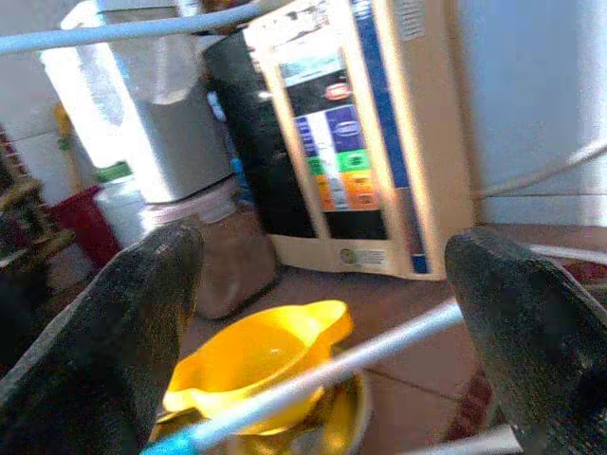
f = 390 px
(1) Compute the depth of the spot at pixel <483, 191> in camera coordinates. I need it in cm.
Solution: 43.1 cm or so.
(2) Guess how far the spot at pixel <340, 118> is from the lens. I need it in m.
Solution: 0.328 m, roughly.
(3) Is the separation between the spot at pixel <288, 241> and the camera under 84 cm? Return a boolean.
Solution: True
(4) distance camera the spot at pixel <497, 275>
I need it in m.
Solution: 0.076 m, roughly.
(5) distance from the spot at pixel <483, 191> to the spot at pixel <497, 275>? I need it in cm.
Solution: Around 39.6 cm, point to point.
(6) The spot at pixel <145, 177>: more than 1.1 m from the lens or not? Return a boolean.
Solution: False
